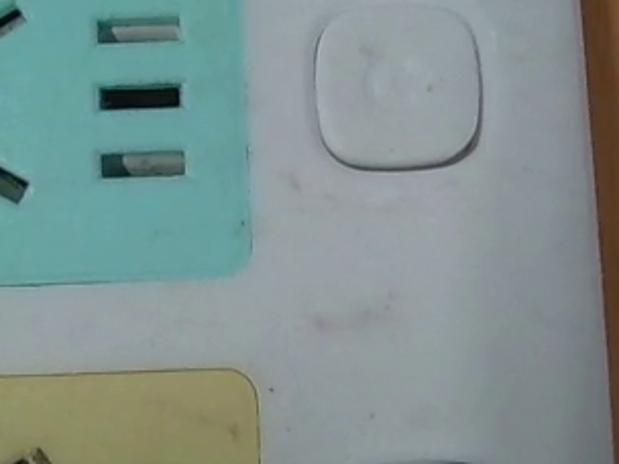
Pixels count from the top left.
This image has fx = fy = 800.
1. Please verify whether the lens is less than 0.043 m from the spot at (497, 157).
no
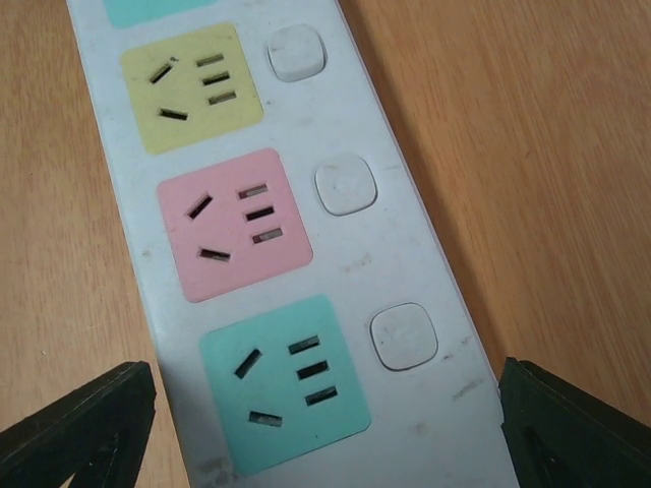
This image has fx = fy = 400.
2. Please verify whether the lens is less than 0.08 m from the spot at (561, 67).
no
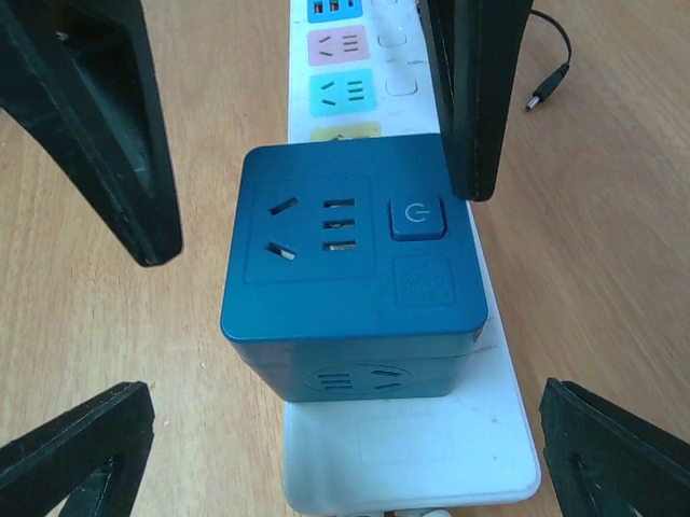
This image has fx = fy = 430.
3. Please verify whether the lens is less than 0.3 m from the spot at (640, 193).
yes
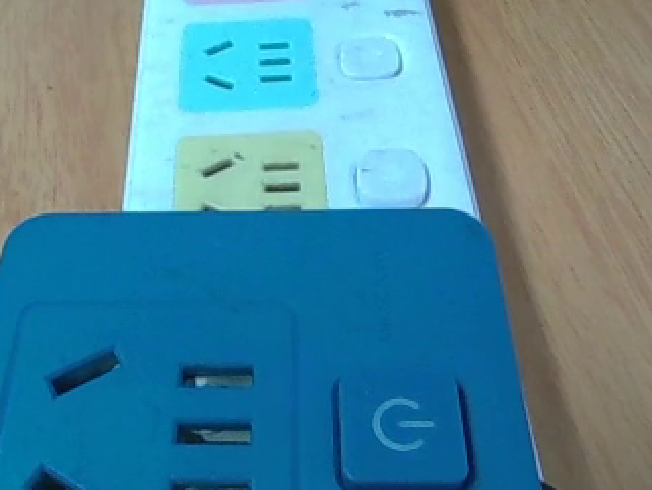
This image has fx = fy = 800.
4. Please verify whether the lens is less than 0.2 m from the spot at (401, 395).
yes
